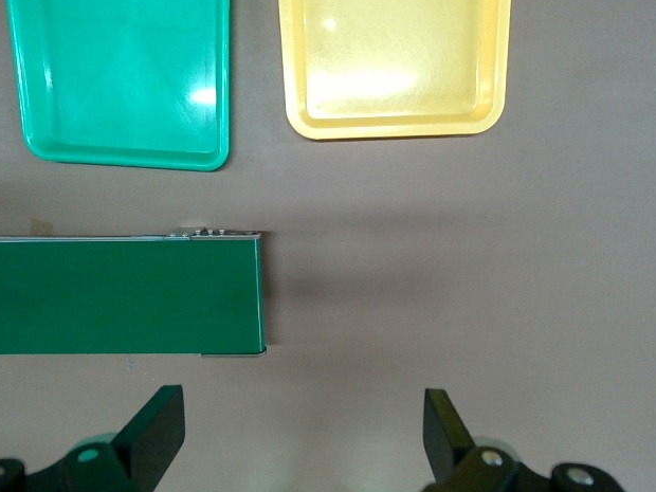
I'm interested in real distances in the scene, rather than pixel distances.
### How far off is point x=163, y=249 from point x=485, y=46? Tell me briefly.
Just about 46.1 centimetres.

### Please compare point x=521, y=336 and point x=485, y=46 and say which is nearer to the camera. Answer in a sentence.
Point x=485, y=46 is the nearer one.

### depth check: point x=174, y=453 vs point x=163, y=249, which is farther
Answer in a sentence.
Point x=163, y=249 is further.

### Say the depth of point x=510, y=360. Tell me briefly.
Around 59.9 centimetres.

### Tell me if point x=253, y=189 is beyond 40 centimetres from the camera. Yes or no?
Yes

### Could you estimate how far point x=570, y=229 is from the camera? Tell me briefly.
Roughly 55.1 centimetres from the viewpoint.

